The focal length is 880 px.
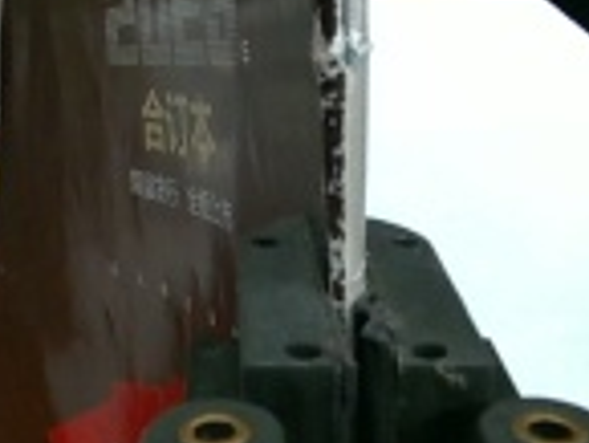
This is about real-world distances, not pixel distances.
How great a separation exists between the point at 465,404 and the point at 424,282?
0.77 inches

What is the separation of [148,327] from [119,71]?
0.056 metres

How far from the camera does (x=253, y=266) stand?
0.097m

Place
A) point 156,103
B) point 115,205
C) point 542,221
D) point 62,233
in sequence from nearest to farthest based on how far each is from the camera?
point 156,103
point 115,205
point 62,233
point 542,221

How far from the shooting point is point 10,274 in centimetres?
26.0

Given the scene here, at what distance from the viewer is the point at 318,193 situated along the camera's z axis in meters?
0.095

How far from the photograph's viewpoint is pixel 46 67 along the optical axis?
0.222 m

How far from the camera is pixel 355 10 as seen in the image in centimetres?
8.9

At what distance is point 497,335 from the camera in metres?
0.391

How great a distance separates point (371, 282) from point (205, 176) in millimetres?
70

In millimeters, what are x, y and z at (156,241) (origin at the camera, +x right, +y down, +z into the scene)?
(-29, 4, 184)

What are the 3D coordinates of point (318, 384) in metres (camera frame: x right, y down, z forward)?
(0.002, 0.014, 0.078)

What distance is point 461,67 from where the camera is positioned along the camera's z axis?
1.861ft

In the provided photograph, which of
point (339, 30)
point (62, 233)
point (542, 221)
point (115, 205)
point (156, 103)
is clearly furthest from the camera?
point (542, 221)

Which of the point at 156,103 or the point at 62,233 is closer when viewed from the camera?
the point at 156,103

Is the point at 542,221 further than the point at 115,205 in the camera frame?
Yes

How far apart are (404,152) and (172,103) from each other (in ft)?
1.046

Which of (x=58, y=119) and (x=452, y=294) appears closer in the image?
(x=452, y=294)

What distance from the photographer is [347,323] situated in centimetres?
9.0

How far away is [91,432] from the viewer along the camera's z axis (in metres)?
0.234

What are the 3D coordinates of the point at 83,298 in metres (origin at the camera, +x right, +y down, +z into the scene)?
(-0.055, 0.020, 0.224)

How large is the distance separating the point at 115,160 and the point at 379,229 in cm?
9.5

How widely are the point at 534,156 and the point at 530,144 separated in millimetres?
12
